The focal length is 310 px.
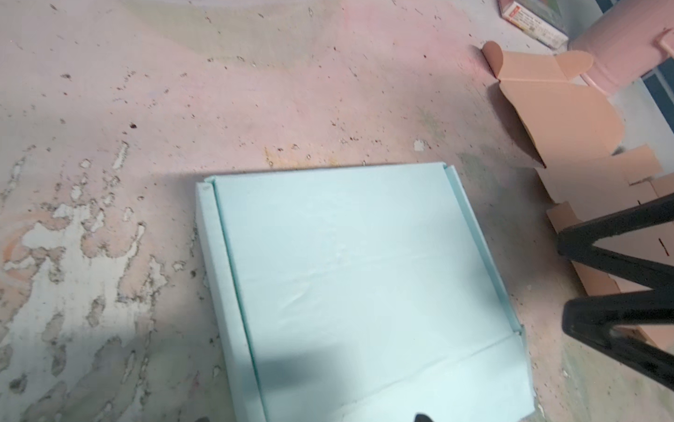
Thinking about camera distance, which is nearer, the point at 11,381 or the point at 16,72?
the point at 11,381

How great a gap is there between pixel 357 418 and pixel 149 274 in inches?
4.53

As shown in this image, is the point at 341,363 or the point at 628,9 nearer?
the point at 341,363

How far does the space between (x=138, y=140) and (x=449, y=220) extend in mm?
182

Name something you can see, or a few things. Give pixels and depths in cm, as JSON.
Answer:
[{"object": "box", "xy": [358, 291], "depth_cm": 14.4}]

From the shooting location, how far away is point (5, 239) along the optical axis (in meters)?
0.126

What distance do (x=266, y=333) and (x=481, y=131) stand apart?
0.941ft

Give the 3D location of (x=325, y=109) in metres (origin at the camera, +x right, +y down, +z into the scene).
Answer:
(-0.010, -0.068, 0.244)

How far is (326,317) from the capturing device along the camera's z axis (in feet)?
0.430

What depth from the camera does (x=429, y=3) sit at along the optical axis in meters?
0.379

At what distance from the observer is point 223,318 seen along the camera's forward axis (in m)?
0.116

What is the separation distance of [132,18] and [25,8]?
5.3cm

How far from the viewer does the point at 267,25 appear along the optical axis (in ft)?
0.832

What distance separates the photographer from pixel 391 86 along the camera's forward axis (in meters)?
0.290

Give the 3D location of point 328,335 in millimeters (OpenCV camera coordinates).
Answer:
(-4, 49, 128)

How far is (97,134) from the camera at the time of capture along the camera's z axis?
16.3 cm

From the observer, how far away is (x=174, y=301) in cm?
14.5

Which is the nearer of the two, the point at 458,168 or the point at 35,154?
the point at 35,154
